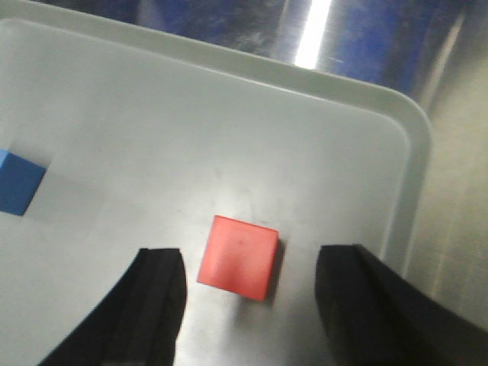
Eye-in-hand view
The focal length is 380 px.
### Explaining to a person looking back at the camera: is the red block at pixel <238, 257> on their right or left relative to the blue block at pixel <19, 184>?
left

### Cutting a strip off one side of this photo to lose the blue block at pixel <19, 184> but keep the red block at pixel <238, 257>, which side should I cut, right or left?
left

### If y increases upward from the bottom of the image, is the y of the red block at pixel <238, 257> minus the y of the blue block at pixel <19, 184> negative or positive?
negative

